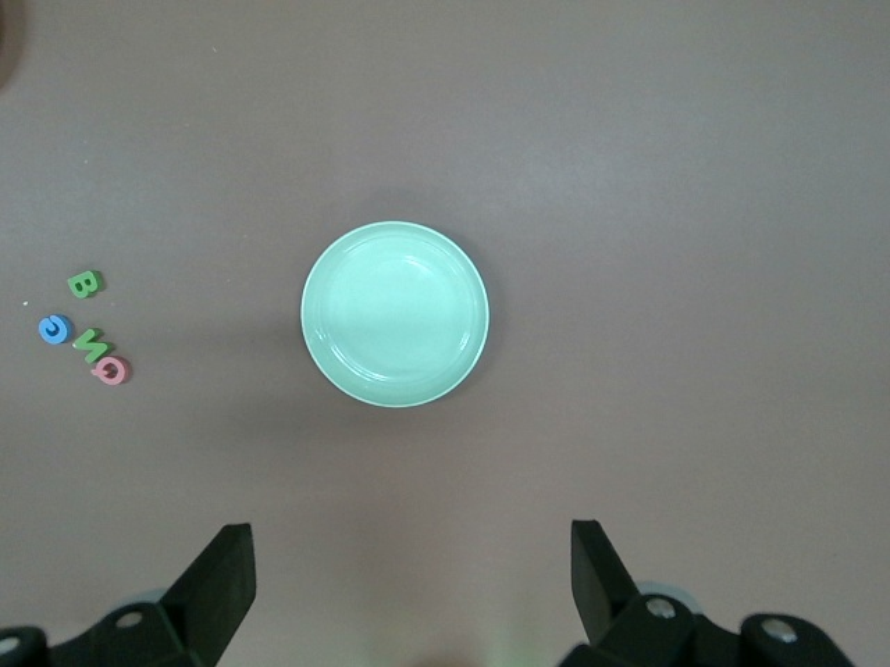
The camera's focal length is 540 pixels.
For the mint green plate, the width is 19.7 centimetres.
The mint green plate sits 58.9 centimetres from the camera.
